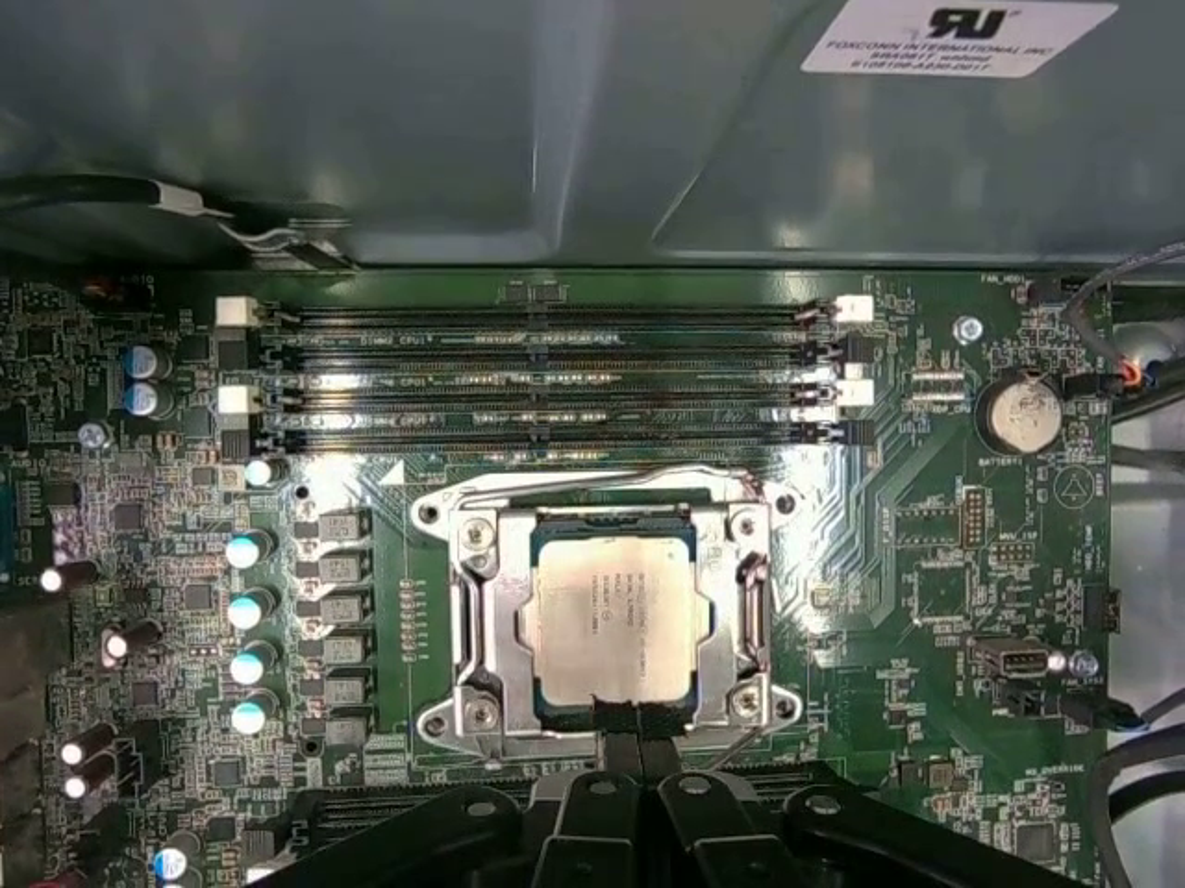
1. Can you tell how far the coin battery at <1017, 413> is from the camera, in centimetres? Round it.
20 centimetres
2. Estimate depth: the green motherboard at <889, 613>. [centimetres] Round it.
20 centimetres
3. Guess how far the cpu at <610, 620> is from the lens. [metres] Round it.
0.19 metres
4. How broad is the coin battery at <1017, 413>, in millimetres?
24 millimetres
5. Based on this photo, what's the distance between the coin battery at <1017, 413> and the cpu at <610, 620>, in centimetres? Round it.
12 centimetres
